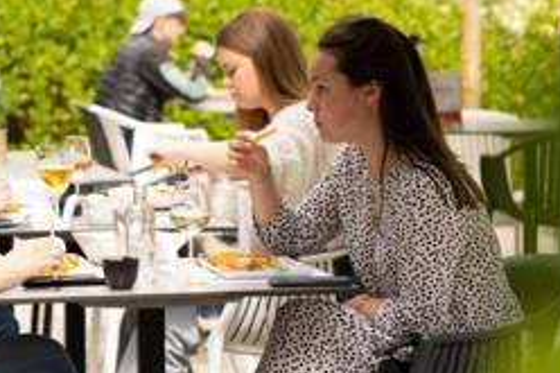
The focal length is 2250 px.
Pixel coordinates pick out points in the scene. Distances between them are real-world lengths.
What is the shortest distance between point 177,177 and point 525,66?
537cm

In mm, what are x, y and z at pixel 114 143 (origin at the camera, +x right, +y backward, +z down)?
(-693, -9368, -179)

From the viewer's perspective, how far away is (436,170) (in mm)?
4695

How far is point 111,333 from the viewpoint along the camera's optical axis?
257 inches

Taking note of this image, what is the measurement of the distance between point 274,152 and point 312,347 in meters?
1.39

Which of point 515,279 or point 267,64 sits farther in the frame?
point 267,64

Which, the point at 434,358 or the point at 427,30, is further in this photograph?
the point at 427,30

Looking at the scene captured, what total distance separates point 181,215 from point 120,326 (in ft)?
4.03

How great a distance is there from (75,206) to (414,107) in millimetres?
2166

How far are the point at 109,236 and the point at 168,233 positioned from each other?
0.15 m

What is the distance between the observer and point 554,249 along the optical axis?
5.74 feet

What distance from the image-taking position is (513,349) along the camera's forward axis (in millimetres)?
1410

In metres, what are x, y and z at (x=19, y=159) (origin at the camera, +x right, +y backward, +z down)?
(-1.02, -8.79, -0.11)

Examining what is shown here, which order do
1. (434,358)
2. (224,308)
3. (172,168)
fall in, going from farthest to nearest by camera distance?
(172,168) > (224,308) > (434,358)

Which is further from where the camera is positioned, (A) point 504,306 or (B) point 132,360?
(B) point 132,360

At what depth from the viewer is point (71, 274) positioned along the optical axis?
4839 millimetres

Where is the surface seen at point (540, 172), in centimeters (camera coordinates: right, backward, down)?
(14, -118, -1)

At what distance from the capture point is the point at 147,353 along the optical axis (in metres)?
4.99

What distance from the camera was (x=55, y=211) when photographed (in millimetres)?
6592

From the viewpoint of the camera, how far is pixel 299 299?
485 cm

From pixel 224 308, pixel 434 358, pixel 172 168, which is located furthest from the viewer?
pixel 172 168

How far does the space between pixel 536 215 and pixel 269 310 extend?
4.21 m

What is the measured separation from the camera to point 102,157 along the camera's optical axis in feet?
31.6
